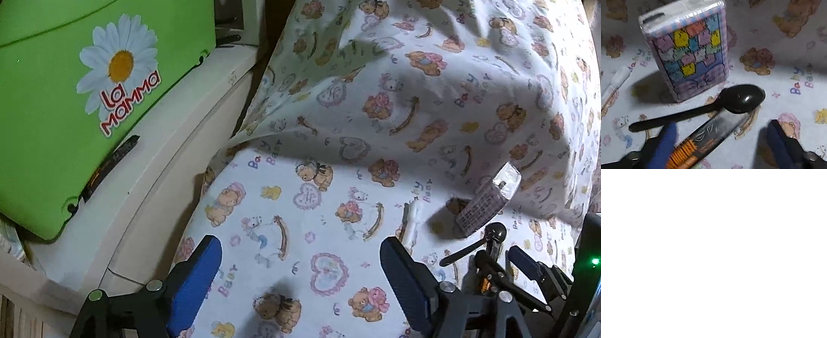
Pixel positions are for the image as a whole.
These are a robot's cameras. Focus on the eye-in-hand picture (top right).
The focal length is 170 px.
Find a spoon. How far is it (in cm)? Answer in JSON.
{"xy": [711, 106], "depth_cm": 13.5}
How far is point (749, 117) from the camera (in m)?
0.131
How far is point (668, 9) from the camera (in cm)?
9.5
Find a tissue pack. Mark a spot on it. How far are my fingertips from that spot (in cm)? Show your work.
Where the fingertips would meet: at (723, 124), depth ≈ 12.9 cm
Tissue pack: at (689, 46), depth ≈ 10.1 cm
Ahead = object depth − fingertip depth = 10.1 − 12.9 = -2.8 cm
Right of the fingertips ≈ -2.1 cm
Down from the fingertips ≈ -5.6 cm
Straight-line distance = √(ahead² + right² + down²) = √((-2.8)² + (-2.1)² + (-5.6)²) = 6.6 cm
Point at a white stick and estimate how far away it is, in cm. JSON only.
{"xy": [613, 86], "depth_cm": 14.6}
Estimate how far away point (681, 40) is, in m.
0.096
